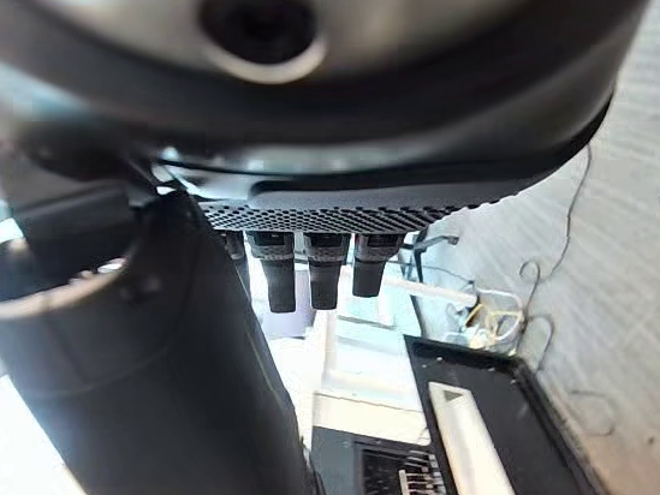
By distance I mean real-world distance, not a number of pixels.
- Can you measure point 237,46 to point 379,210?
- roughly 0.044 meters
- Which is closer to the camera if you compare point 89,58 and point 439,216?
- point 89,58
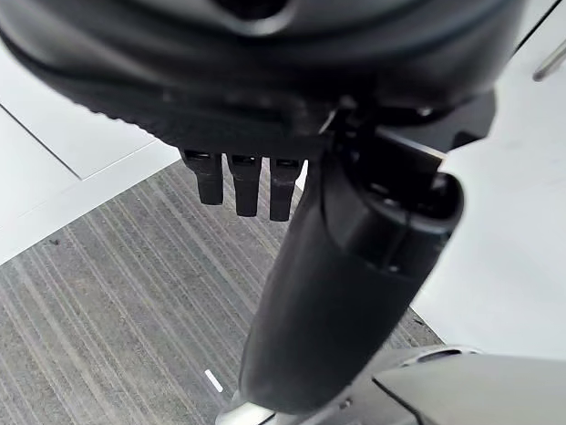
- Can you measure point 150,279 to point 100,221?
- roughly 0.181 meters
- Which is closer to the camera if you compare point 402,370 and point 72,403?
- point 402,370
